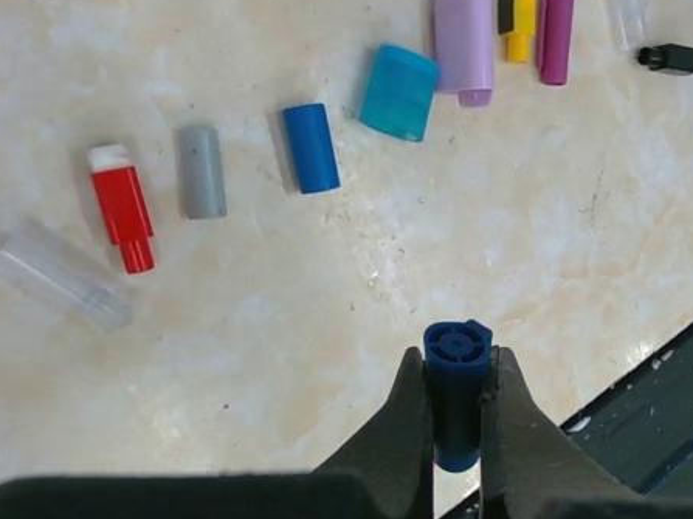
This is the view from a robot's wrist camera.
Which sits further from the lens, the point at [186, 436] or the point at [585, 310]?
The point at [585, 310].
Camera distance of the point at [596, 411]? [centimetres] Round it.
33 centimetres.
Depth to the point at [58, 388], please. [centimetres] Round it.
23 centimetres.
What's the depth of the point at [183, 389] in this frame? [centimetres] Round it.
25 centimetres.
